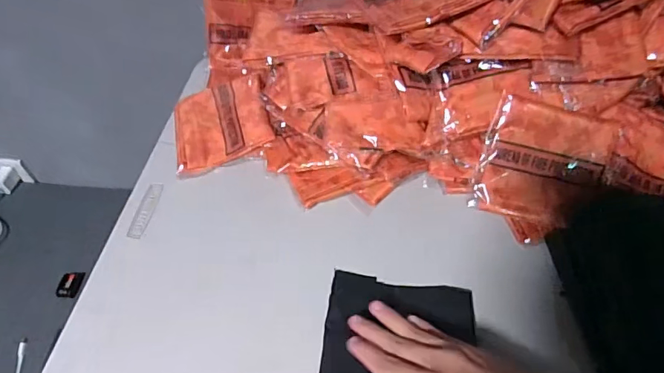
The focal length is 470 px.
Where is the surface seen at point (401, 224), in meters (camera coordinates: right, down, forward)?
(0.081, 0.045, 0.546)

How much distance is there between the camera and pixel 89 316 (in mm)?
447

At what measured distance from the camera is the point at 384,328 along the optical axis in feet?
1.30

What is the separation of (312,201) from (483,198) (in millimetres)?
185

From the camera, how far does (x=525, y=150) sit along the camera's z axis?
499 mm

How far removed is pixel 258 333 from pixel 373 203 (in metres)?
0.19

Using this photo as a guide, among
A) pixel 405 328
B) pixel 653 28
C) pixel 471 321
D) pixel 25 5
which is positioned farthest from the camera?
pixel 25 5

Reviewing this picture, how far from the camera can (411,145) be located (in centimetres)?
51.3

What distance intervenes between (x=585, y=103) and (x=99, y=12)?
843 millimetres

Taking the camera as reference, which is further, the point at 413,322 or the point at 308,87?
the point at 308,87

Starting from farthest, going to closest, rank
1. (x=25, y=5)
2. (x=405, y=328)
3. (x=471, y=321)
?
1. (x=25, y=5)
2. (x=471, y=321)
3. (x=405, y=328)

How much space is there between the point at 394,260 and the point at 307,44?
274 mm

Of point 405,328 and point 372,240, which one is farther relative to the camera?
point 372,240

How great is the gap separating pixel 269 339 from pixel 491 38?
0.39 meters

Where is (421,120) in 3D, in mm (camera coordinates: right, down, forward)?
(100, -73, 520)

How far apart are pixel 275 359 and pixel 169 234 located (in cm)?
18.1

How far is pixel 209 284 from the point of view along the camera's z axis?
514 mm

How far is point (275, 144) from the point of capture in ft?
1.82

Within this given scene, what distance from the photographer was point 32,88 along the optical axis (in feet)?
2.92

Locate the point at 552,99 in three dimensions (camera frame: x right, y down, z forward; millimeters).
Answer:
(236, -93, 499)

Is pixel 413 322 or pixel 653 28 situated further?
pixel 653 28

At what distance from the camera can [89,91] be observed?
925 millimetres

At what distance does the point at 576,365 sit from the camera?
0.41 metres
